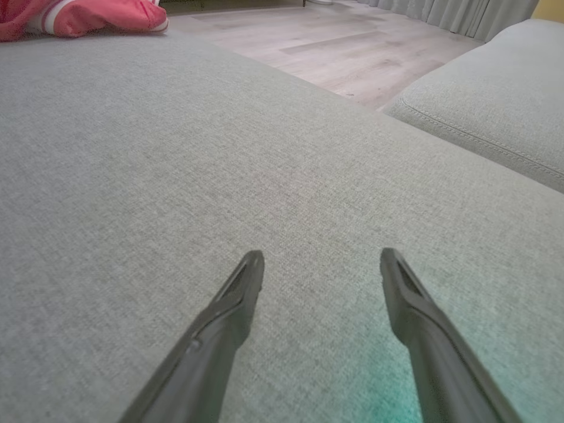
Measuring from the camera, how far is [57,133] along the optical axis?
188 mm

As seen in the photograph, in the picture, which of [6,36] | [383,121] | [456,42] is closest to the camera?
[383,121]

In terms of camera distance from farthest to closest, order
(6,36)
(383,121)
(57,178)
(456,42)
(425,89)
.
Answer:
(456,42), (425,89), (6,36), (383,121), (57,178)

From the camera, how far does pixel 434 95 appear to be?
0.414m

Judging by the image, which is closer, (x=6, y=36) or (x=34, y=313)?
(x=34, y=313)

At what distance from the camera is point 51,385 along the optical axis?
0.295ft

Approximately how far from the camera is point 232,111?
22.6 centimetres

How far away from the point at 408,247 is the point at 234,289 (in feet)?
0.285

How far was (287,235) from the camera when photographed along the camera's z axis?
0.438 ft

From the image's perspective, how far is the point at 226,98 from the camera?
0.242 metres

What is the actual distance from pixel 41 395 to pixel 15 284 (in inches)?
1.84

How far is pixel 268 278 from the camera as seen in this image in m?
0.117

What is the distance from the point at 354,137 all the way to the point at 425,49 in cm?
243.1

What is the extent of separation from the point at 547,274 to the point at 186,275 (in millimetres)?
172

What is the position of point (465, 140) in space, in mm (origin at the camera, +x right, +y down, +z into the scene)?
(244, -97, 367)

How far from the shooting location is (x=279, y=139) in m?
0.198

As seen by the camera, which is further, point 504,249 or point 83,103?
point 83,103

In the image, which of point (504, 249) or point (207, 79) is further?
point (207, 79)

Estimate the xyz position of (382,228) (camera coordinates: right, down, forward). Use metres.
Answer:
(0.050, 0.009, 0.141)

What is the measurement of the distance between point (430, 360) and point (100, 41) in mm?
412

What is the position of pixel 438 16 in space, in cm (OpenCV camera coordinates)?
(160.2, -200.8, 289.8)

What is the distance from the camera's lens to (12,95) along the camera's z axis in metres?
0.223
